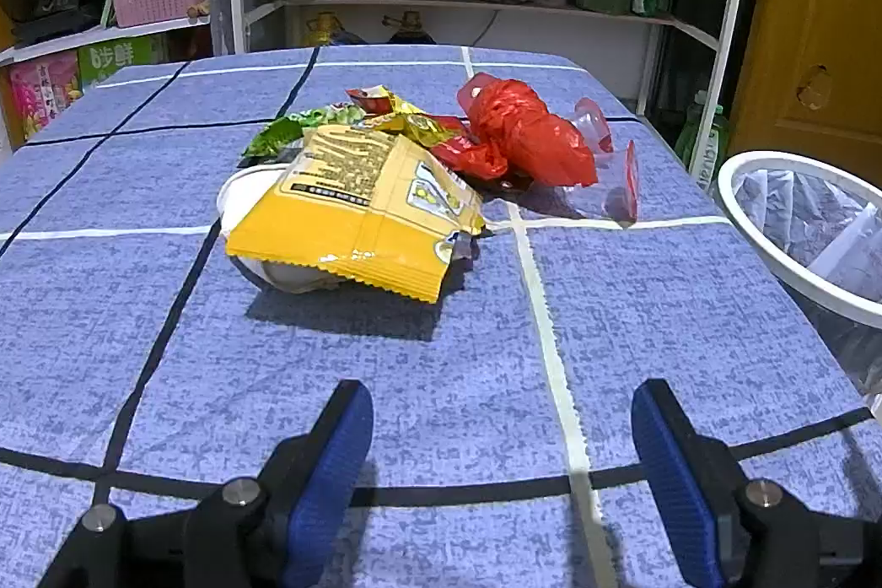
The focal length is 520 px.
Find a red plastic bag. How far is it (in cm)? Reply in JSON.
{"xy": [508, 116], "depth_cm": 28.9}
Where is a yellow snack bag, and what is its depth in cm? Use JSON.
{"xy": [368, 208], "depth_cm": 19.3}
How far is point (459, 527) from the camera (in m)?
0.142
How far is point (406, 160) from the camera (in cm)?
22.2
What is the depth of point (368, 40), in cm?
122.3
